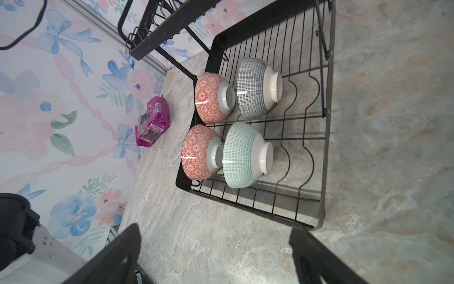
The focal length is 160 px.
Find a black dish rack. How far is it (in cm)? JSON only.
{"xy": [281, 26], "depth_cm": 40.2}
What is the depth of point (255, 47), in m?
0.432
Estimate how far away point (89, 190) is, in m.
0.615
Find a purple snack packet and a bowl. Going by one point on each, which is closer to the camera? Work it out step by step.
Purple snack packet: at (153, 119), depth ≈ 57.9 cm
Bowl: at (246, 153), depth ≈ 24.5 cm
Depths: 24.5 < 57.9
Answer: bowl
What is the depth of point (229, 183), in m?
0.266
